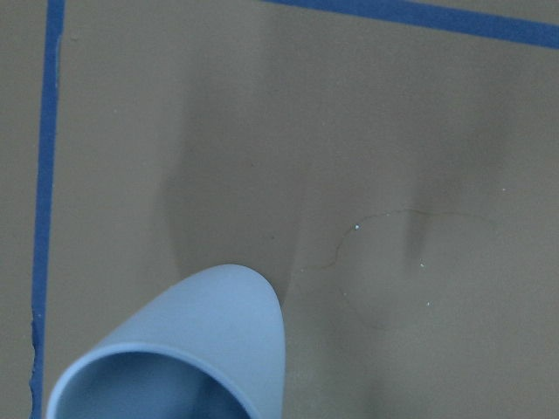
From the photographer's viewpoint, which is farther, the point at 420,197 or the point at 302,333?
the point at 302,333

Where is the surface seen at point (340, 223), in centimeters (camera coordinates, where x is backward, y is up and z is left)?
(-21.8, -0.8, -3.3)

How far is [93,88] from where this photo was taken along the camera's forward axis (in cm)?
21.9

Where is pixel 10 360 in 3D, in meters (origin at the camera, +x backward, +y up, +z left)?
(-0.267, -0.102, 0.179)

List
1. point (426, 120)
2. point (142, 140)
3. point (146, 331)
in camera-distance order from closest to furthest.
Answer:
1. point (146, 331)
2. point (426, 120)
3. point (142, 140)

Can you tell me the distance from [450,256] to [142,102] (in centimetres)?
18.4

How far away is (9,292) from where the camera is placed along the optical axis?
255mm

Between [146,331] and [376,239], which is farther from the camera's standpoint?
[376,239]

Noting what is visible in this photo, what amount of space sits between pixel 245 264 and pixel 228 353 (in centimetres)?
9.7

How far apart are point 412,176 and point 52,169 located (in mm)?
201

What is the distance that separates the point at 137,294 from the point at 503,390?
220mm

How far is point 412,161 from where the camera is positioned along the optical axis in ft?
0.676

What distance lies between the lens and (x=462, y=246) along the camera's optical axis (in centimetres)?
21.3

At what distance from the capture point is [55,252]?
24.4 cm

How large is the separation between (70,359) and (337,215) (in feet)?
0.645

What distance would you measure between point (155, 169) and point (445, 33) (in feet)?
0.538

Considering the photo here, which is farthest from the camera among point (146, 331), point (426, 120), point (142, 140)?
point (142, 140)

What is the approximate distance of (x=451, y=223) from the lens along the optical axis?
211mm

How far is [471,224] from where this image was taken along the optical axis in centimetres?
20.9

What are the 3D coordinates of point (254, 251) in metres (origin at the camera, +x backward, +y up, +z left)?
(-0.228, -0.025, 0.014)

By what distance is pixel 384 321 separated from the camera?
0.227 metres

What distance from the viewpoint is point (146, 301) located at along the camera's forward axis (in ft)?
0.800

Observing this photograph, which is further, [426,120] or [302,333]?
[302,333]
